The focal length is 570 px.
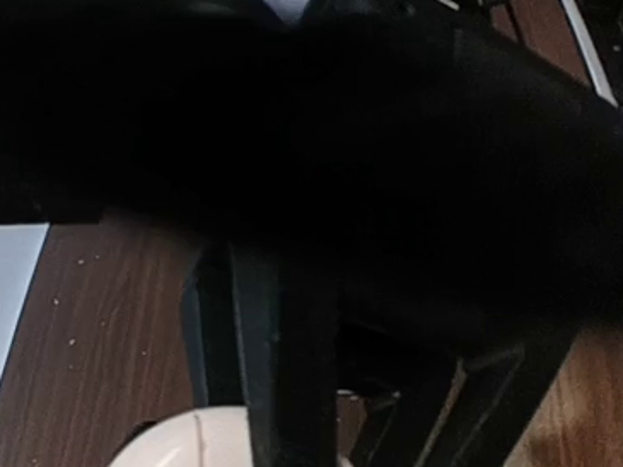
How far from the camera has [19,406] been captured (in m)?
0.584

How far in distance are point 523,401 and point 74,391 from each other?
1.767 feet

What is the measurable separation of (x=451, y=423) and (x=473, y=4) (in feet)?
0.340

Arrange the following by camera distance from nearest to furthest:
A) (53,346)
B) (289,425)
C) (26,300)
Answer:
(289,425) < (53,346) < (26,300)

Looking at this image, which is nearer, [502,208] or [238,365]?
[502,208]

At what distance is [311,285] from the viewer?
3.17 inches

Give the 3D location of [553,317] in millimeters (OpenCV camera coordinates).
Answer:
(41, 14, 92)

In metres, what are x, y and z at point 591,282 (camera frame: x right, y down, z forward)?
(0.049, 0.009, 0.093)

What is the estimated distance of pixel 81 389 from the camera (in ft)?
1.735

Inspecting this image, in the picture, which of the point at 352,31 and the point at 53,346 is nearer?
the point at 352,31

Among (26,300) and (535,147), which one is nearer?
(535,147)

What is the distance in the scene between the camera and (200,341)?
11.6cm

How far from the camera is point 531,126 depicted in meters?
0.089

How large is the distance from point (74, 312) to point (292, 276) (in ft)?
1.949

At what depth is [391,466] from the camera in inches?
4.36

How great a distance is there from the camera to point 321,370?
7.9cm

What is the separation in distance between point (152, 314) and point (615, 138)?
18.80 inches

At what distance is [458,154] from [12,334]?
2.505ft

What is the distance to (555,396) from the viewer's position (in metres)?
0.279

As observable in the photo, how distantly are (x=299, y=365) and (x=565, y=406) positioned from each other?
0.248 meters

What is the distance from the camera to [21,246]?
0.749m

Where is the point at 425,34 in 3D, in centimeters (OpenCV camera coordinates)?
(1.7, -3.0, 8.2)

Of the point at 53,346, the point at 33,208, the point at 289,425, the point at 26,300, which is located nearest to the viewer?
the point at 289,425
